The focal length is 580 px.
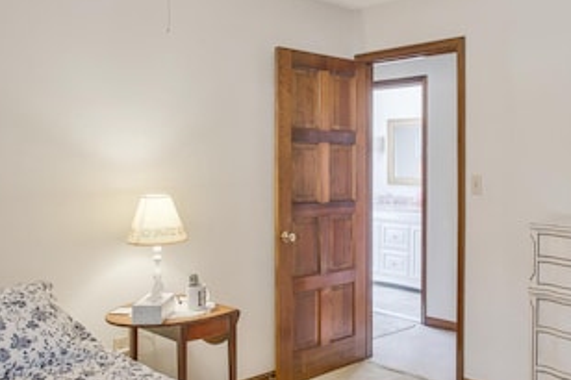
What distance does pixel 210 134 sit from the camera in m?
3.58

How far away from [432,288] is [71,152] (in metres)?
3.37

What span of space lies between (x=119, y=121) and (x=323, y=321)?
6.14 feet

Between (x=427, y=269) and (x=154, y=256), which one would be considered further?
(x=427, y=269)

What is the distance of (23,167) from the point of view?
2938 millimetres

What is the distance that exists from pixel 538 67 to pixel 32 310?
2791mm

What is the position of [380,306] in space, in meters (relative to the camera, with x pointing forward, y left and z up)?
(5.86, -0.98, -1.17)

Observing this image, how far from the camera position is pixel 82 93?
10.2 feet

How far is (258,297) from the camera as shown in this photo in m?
3.82

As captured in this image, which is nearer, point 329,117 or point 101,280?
point 101,280

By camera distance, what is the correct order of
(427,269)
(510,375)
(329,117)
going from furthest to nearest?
(427,269) → (329,117) → (510,375)

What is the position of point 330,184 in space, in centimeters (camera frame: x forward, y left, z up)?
(402, -33, 4)

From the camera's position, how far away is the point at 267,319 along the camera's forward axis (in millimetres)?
3869

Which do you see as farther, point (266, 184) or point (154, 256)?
point (266, 184)

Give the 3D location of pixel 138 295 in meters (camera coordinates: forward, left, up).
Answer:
(3.34, 0.77, -0.56)

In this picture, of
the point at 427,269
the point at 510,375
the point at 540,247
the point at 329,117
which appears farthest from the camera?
the point at 427,269

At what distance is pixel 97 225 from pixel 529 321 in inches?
92.8

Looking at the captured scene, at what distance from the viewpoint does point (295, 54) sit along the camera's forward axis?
12.4ft

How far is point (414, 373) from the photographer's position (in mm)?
3978

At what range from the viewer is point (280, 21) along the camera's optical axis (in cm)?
385

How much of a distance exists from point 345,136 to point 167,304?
1720 mm

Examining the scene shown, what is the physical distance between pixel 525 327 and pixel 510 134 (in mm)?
1133

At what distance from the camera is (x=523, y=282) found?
329 cm
